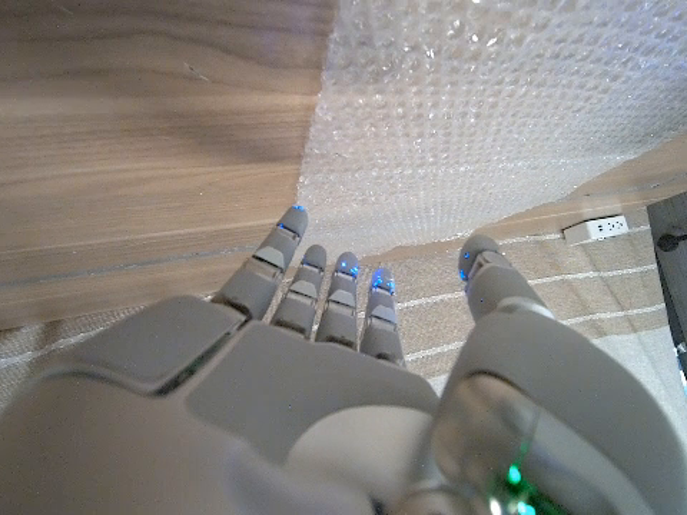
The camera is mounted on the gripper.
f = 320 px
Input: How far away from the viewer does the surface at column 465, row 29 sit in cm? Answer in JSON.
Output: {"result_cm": 14.8}
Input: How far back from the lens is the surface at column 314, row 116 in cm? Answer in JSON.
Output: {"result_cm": 19.2}
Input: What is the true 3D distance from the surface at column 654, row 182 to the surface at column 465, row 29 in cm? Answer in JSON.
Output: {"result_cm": 62.6}
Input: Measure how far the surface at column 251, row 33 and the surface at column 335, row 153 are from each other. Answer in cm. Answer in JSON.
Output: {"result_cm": 10.6}
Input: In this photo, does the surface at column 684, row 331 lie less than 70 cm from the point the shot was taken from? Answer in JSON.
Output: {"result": false}
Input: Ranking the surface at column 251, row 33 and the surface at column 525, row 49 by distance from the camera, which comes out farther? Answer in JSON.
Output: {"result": "surface at column 525, row 49"}
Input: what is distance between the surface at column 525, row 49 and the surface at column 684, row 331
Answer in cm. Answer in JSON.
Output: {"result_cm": 222.3}
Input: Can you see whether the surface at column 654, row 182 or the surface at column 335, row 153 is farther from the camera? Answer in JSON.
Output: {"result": "surface at column 654, row 182"}
